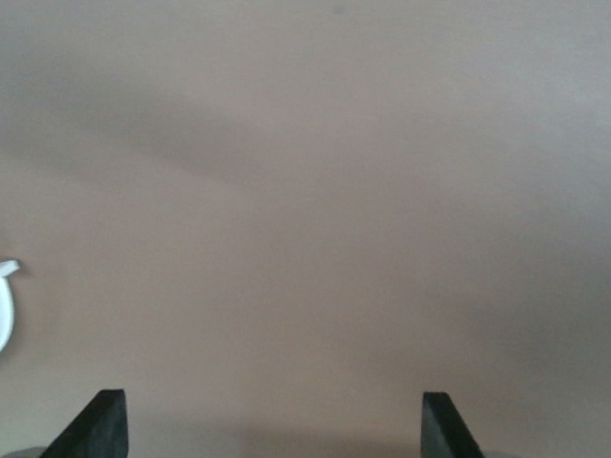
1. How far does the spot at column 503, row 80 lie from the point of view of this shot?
12 inches.
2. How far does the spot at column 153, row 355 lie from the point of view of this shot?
16 inches.
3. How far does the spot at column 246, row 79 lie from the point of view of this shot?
13 inches.
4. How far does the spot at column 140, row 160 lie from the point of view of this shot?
14 inches.
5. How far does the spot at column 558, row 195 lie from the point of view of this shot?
13 inches.
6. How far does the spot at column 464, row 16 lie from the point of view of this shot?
12 inches.
